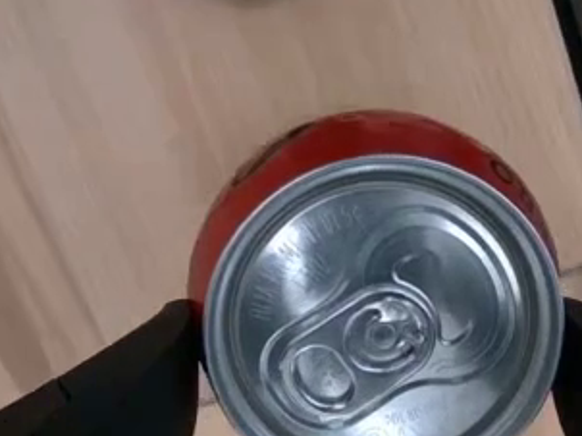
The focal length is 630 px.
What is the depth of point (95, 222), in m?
0.27
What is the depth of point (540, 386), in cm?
9.7
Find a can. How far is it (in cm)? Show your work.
Location: (376, 298)
Edge pixels: (204, 342), (556, 264)
Size in the image = √((556 - 204)² + (342 - 264)²) = 361 px
Actual size ≈ 5.5 cm
Distance = focal length · actual size / size in the image = 630 · 5.5 / 361 = 9.6 cm
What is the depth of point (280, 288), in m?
0.10
